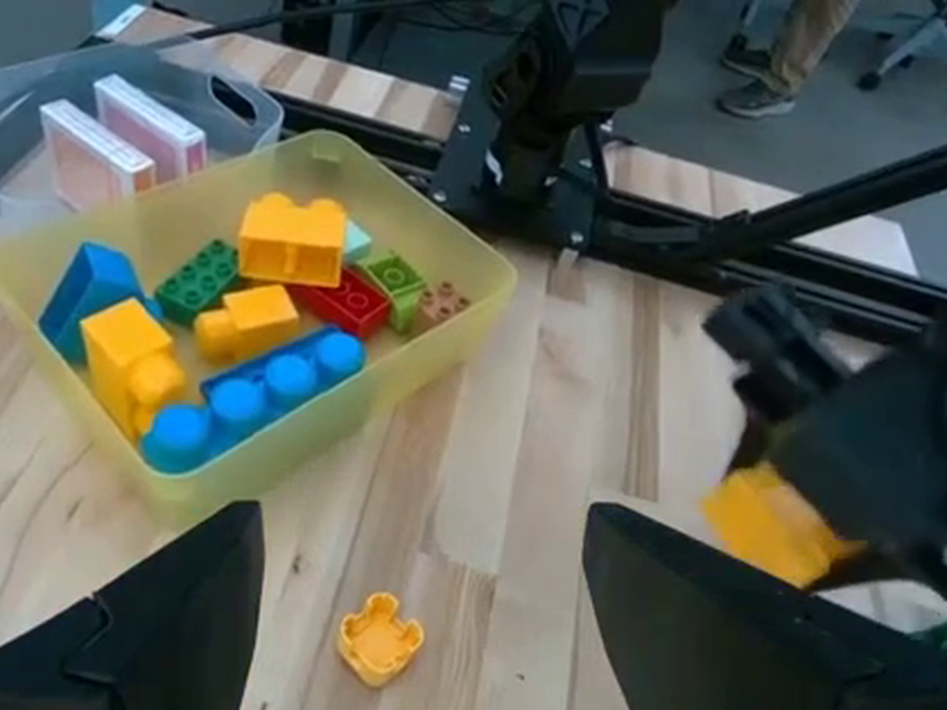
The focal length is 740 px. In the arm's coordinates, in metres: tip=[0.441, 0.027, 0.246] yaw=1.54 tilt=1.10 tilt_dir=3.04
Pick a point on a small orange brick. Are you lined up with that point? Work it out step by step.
Small orange brick: at (376, 638)
Going straight down, the gripper lands: below the picture
Gap right in the picture ~ 0.025 m
Gap up in the picture ~ 0.097 m
Picture right, in the arm's axes = (cos(yaw), sin(yaw)) = (cos(1.54), sin(1.54)) = (0.031, 1.000)
Picture up, in the arm's axes = (-sin(yaw), cos(yaw)) = (-1.000, 0.031)
Move = gap right * picture right + gap up * picture up = 0.025 * (0.031, 1.000) + 0.097 * (-1.000, 0.031) = (-0.096, 0.028) m
Target = tip + move = (0.441, 0.027) + (-0.096, 0.028) = (0.345, 0.055) m
Distance to move = sqrt((-0.096)**2 + 0.028**2) = 0.100 m
Lined up (within 0.02 m)? 0.100 >= 0.02, so no
